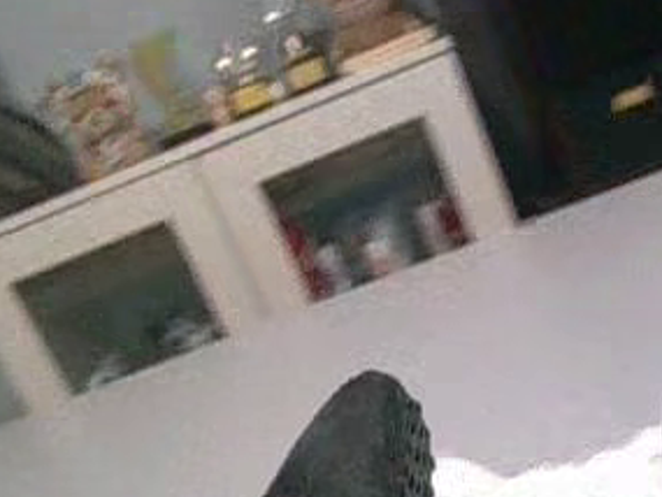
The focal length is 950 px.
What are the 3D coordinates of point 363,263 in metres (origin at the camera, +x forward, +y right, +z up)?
(1.284, 0.046, -0.022)

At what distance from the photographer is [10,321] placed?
4.155 feet

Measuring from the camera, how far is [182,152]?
1.215 metres

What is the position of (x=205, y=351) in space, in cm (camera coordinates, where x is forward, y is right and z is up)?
(83.2, -10.7, -9.1)

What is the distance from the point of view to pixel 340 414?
3.43 inches

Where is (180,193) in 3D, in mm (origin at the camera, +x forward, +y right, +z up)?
(1222, -185, 65)

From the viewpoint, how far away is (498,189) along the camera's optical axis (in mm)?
1202

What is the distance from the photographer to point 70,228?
1.238 metres

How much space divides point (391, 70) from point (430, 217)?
0.674 feet

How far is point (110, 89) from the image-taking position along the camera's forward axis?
1447 millimetres

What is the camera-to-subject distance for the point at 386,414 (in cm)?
8.7

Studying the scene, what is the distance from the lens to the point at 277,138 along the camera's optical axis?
1202 mm

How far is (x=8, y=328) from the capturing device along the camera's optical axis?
49.95 inches
